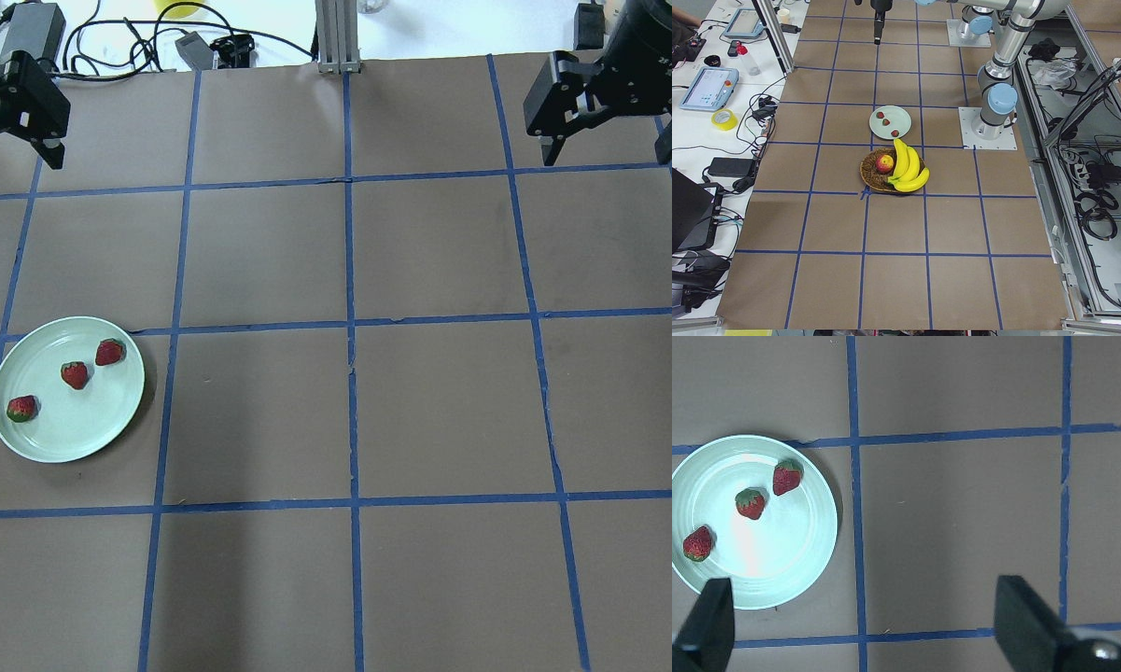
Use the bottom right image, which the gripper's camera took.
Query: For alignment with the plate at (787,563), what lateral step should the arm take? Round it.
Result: 3 in left
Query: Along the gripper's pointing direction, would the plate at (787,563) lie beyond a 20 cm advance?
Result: yes
